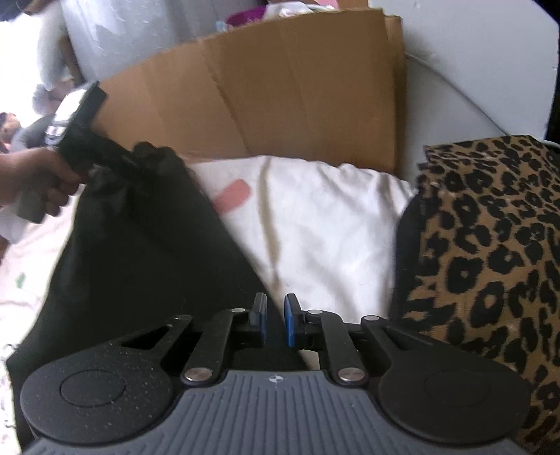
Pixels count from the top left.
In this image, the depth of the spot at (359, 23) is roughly 17.1 cm.
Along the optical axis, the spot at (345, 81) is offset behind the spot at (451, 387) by 19.4 cm.
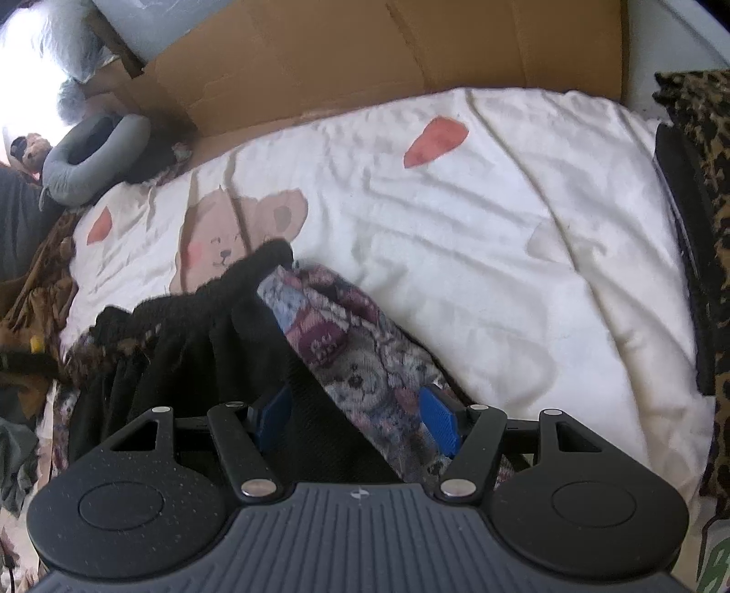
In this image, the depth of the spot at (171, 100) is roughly 52.3 cm.
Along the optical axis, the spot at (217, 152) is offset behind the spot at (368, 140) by 19.8 cm.
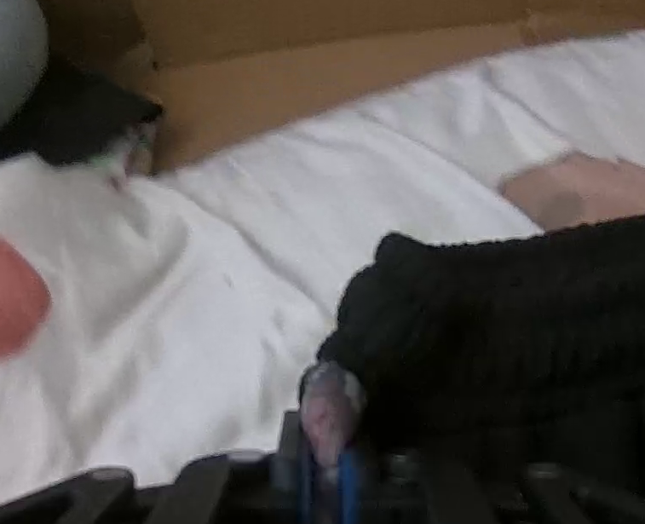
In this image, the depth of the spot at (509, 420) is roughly 16.2 cm.
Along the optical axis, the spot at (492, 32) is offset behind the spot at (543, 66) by 7.4 cm.
